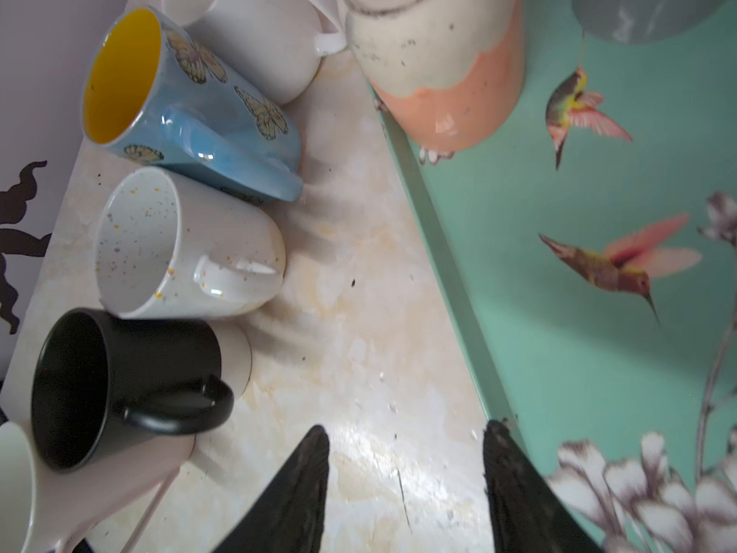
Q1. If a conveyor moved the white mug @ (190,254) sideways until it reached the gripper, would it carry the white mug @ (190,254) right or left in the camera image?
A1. right

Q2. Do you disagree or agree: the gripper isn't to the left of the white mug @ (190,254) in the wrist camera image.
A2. agree

